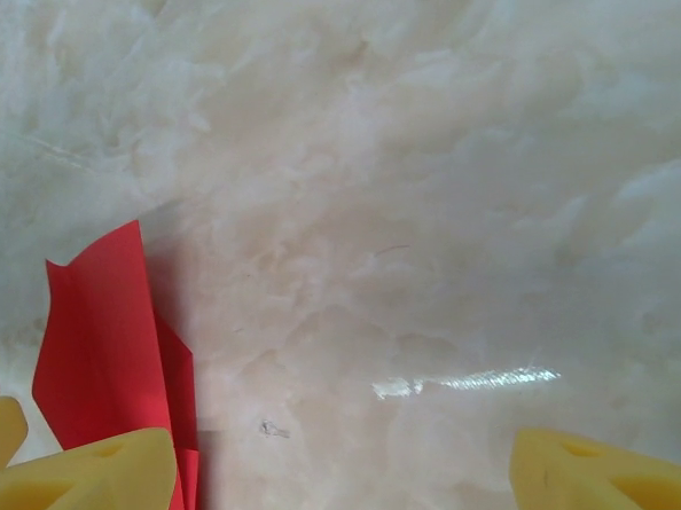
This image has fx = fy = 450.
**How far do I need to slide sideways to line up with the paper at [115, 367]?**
10.5 centimetres to the left

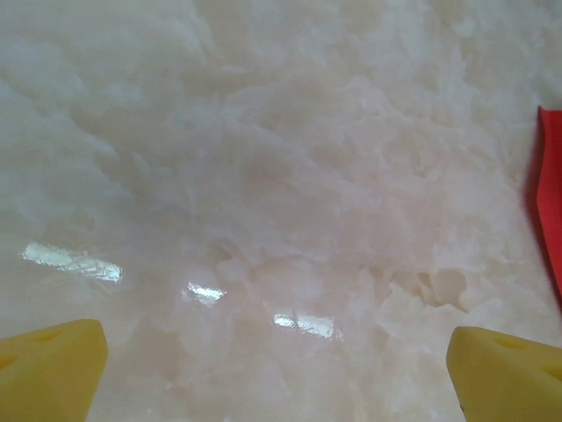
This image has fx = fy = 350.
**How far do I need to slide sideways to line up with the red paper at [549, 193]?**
20.4 centimetres to the right

